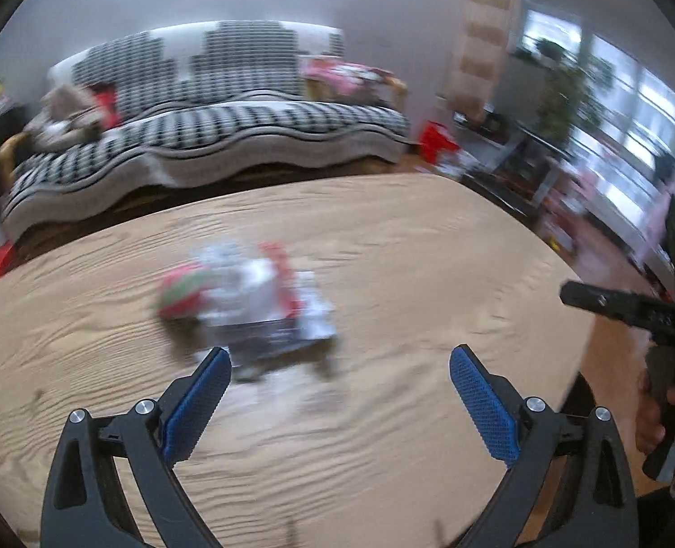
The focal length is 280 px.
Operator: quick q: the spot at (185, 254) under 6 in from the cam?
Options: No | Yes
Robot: No
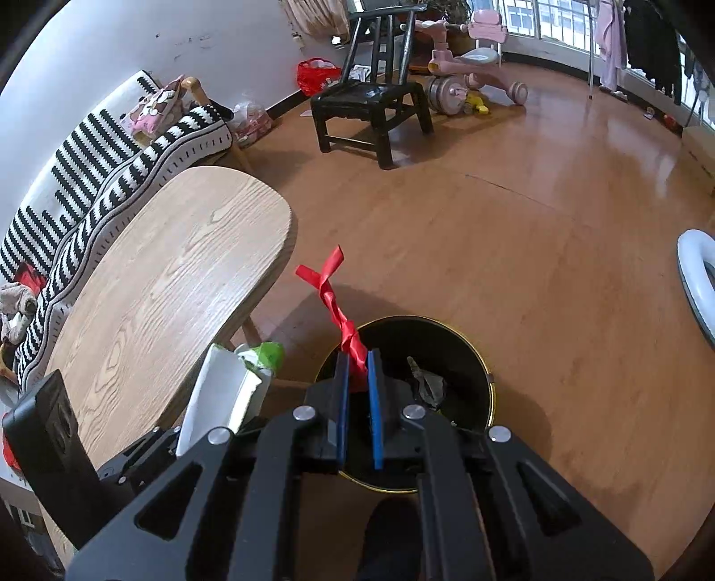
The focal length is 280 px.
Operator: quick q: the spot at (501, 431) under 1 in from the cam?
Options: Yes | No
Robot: No
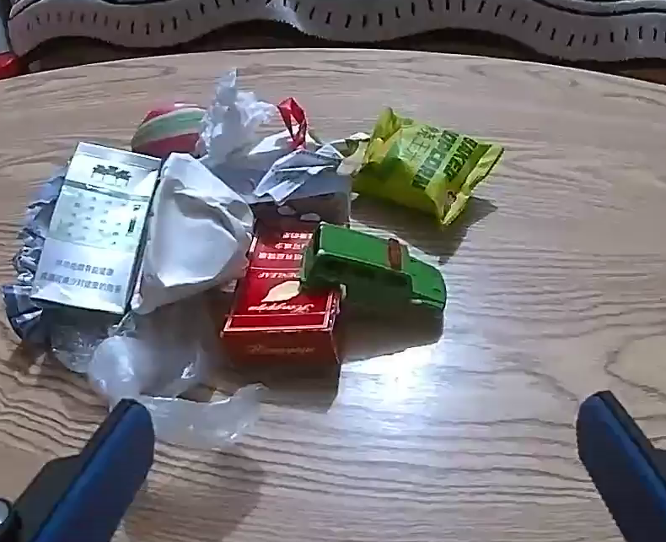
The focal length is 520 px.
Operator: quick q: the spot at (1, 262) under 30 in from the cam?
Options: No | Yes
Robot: Yes
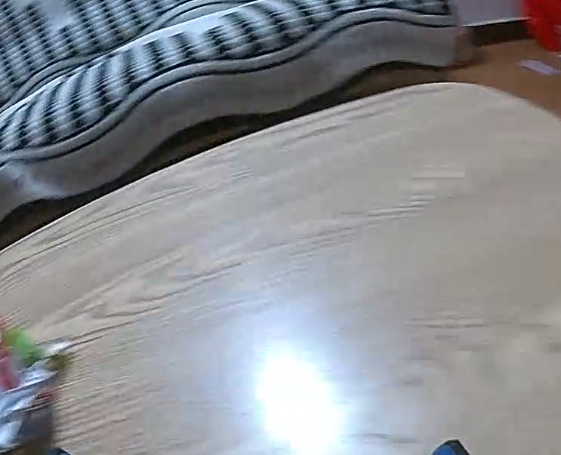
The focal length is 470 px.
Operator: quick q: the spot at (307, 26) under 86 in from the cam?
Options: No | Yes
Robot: Yes
